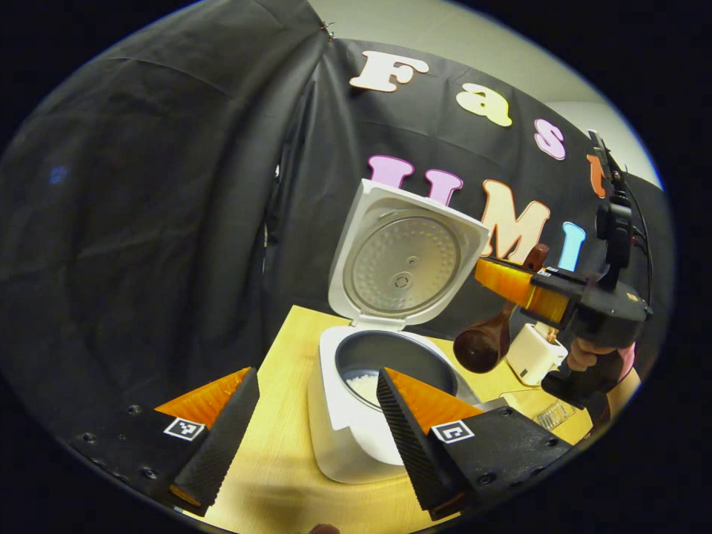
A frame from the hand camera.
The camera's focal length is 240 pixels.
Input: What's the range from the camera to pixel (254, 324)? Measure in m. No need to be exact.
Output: 0.76
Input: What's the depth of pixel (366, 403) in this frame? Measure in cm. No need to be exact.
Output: 22
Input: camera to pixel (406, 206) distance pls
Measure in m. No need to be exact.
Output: 0.29
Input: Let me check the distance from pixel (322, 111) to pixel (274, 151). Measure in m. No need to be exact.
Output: 0.24
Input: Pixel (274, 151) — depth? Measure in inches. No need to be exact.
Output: 23
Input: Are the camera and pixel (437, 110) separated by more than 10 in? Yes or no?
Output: Yes.
